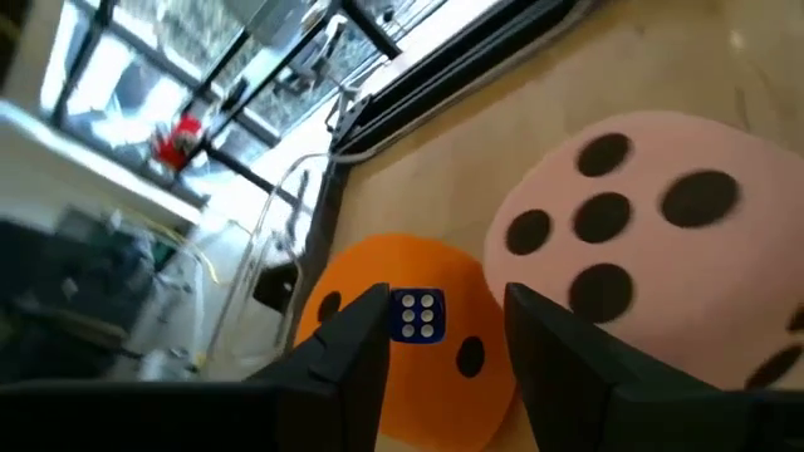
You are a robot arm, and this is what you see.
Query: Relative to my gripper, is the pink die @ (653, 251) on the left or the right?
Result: right
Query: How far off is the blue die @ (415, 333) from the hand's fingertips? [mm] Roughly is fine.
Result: 13 mm
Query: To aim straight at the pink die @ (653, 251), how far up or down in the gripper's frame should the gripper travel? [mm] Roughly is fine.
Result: up 14 mm
